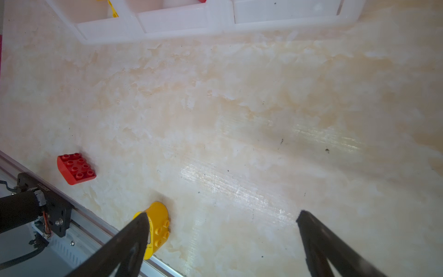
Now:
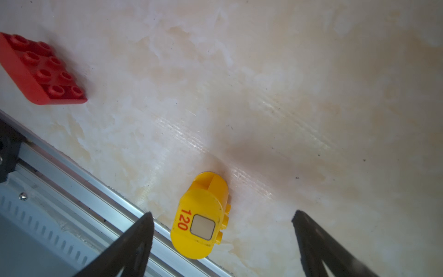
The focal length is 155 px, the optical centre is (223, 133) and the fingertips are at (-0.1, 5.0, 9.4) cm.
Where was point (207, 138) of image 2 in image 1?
[150, 181]
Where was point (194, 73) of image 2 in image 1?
[136, 147]
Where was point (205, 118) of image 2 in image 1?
[146, 169]
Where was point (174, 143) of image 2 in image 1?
[136, 188]
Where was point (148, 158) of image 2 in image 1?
[126, 201]
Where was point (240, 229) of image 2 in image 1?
[180, 237]
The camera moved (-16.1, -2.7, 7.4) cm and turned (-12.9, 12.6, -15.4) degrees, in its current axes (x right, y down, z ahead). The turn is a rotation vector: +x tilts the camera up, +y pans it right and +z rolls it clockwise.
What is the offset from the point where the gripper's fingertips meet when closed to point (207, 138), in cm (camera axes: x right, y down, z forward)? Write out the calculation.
In image 1: (150, 181)
Lens distortion: small
Corrected for the turn = (150, 181) rotated by (12.9, -12.6, 15.4) degrees = (99, 121)
Disparity in x = 99 - 207 = -108 px
Pixels from centre = 99 - 223 = -124 px
Depth = (focal length * move right - pixels from centre * move ahead) / disparity = (155 * (-16.1) - (-124) * 7.4) / (-108) = (-2495.5 - (-917.6)) / (-108) = -1577.9 / (-108) = 14.6 cm
Right of the camera = (x - centre x) * depth / focal length = (207 - 223) * 14.6 / 155 = -1.5 cm
Down from the camera = (y - centre y) * depth / focal length = (138 - 133) * 14.6 / 155 = 0.5 cm
From the fingertips = (right, down, depth) - fingertips = (-1.5, 0.5, 14.6) - (-0.1, 5.0, 9.4) = (-1.4, -4.5, 5.2) cm
Would closing now pinch that exact spot? no
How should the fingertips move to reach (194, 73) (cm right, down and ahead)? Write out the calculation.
In image 1: (136, 147)
Lens distortion: small
Corrected for the turn = (136, 147) rotated by (12.9, -12.6, 15.4) degrees = (86, 78)
Disparity in x = 86 - 194 = -108 px
Pixels from centre = 86 - 223 = -137 px
Depth = (focal length * move right - pixels from centre * move ahead) / disparity = (155 * (-16.1) - (-137) * 7.4) / (-108) = (-2495.5 - (-1013.8)) / (-108) = -1481.7 / (-108) = 13.7 cm
Right of the camera: about -2.6 cm
Down from the camera: about -5.0 cm
From the fingertips = (right, down, depth) - fingertips = (-2.6, -5.0, 13.7) - (-0.1, 5.0, 9.4) = (-2.5, -10.0, 4.3) cm
Would closing now pinch that exact spot? no
